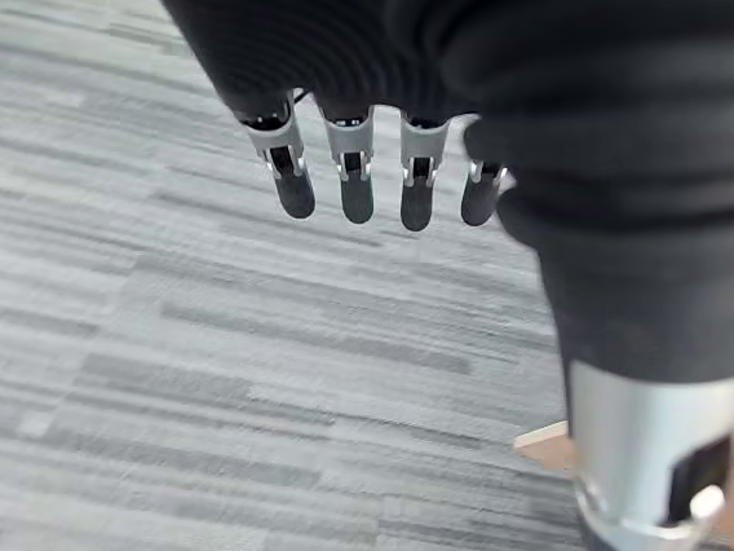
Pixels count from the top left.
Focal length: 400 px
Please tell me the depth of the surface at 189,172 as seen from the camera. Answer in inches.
24.7 in
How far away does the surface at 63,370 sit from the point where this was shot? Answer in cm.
48.0 cm
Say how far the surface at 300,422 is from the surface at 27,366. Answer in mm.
329 mm
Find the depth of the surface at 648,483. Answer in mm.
66 mm
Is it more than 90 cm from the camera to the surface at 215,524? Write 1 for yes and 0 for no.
0
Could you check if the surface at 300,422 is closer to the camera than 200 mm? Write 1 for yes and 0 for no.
0
